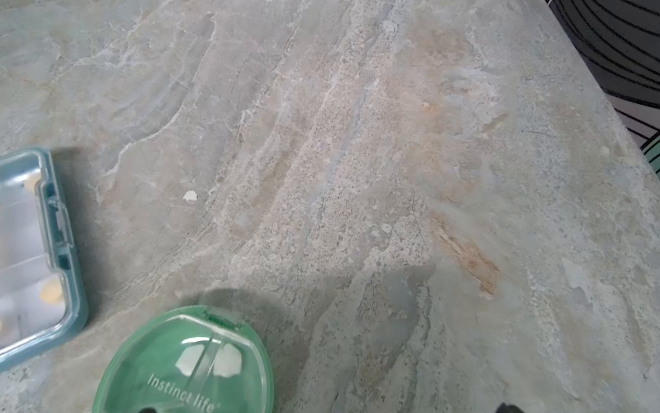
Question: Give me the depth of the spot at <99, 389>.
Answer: 13.8 centimetres

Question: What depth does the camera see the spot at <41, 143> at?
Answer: 22.0 centimetres

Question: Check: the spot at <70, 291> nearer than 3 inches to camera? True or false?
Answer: False

